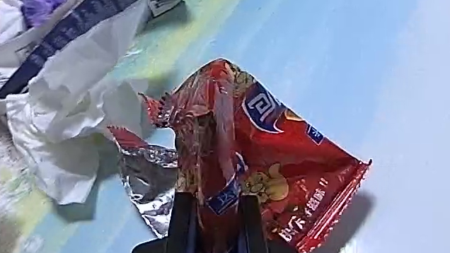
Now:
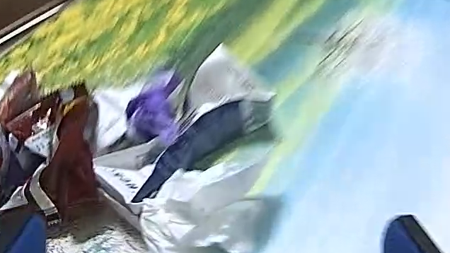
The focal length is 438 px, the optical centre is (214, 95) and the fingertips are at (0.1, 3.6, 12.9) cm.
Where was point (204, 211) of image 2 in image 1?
[70, 92]
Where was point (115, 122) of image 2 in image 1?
[12, 23]
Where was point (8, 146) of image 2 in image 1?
out of view
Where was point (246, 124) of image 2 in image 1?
[152, 5]
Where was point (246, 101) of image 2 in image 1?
out of view
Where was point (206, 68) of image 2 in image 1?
out of view
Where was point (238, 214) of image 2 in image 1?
[112, 88]
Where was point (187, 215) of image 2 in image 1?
[50, 101]
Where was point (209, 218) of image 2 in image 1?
[77, 99]
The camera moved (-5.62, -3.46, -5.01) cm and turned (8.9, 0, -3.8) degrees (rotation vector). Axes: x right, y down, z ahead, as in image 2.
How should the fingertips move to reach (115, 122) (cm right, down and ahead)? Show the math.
In image 1: (12, 23)
Lens distortion: too large to triangulate
Depth ≈ 31.4 cm
Right of the camera = (x − centre x) × depth ÷ focal length = (115 − 214) × 31.4 ÷ 438 = -7.1 cm
Down from the camera = (y − centre y) × depth ÷ focal length = (122 − 95) × 31.4 ÷ 438 = 1.9 cm
From the fingertips = (right, down, depth) − fingertips = (-7.1, 1.9, 31.4) − (0.1, 3.6, 12.9) = (-7.2, -1.7, 18.5) cm
Between the fingers? no
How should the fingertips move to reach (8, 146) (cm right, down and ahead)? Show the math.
In image 1: out of view, so can't triangulate
Depth ≈ 29.2 cm
Right of the camera ≈ -15.1 cm
Down from the camera ≈ 3.7 cm
From the fingertips = (right, down, depth) − fingertips = (-15.1, 3.7, 29.2) − (0.1, 3.6, 12.9) = (-15.2, 0.1, 16.3) cm
Between the fingers? no
